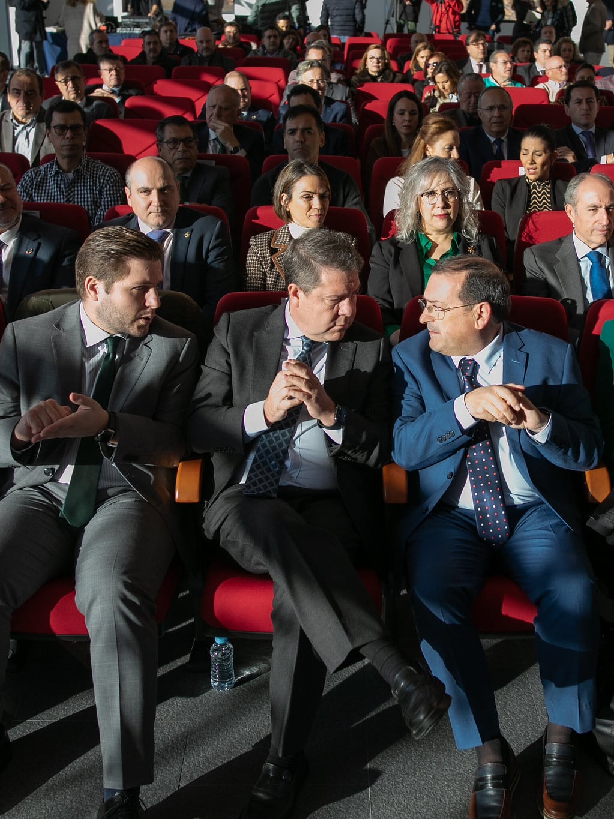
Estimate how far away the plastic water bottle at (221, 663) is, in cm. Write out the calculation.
Opposite edges: (221, 636), (223, 690)
Real size ≈ 13.5 cm
Size in the image = √((223 - 221)² + (690 - 636)²) = 54 px
Focal length ≈ 980 px
Distance = focal length × real size / size in the image = 980 × 13.5 / 54 = 245.0 cm
